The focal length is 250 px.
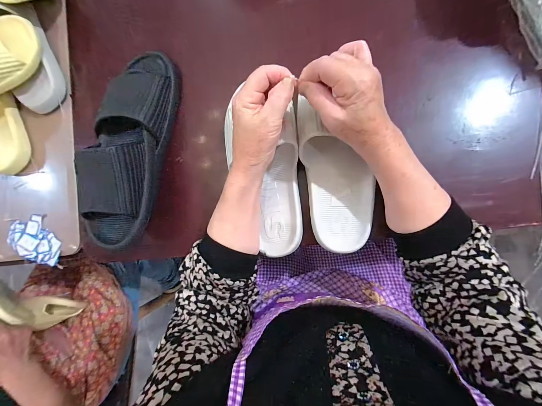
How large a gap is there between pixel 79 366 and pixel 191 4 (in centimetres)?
86.1

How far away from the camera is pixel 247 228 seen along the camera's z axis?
12.74 inches

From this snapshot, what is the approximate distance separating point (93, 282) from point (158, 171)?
1.615ft

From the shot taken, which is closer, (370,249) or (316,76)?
(316,76)

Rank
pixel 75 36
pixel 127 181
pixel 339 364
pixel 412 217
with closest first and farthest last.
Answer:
pixel 339 364, pixel 412 217, pixel 127 181, pixel 75 36

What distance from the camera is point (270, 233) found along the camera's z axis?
14.29 inches

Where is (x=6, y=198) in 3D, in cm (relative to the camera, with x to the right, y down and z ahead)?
(-48.6, -0.9, 45.3)

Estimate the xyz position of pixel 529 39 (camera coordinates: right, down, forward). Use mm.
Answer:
(341, -216, 323)

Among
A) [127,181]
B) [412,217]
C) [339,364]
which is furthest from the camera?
[127,181]

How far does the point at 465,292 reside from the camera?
273mm

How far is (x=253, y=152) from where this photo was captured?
0.272m

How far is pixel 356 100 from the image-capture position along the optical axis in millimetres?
239

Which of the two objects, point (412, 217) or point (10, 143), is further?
point (10, 143)

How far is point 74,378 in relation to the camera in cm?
60.6

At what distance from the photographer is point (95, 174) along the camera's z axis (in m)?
0.323

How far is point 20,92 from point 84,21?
0.591 ft

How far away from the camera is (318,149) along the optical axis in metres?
0.339

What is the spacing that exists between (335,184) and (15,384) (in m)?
0.690

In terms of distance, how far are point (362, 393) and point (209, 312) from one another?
0.601 feet

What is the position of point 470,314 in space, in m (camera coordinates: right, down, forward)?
(0.203, 0.114, 0.249)

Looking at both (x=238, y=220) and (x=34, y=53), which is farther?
(x=34, y=53)

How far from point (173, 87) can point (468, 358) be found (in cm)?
51.6

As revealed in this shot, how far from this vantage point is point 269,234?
1.191 feet
